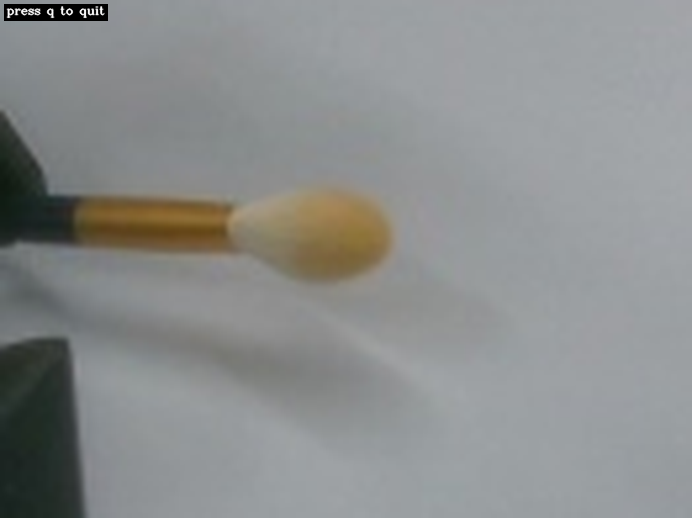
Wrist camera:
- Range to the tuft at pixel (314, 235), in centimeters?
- About 26.0cm
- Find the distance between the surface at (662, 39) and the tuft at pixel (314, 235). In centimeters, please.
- About 16.6cm
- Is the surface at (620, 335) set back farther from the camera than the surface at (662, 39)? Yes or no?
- No
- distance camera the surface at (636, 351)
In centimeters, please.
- About 26.1cm
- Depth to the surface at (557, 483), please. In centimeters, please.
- About 23.5cm
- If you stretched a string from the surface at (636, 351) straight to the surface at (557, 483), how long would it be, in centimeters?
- About 4.3cm
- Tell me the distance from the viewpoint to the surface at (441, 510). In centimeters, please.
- About 23.6cm
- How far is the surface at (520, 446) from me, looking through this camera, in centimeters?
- About 24.6cm
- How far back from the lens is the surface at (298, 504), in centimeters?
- About 24.3cm
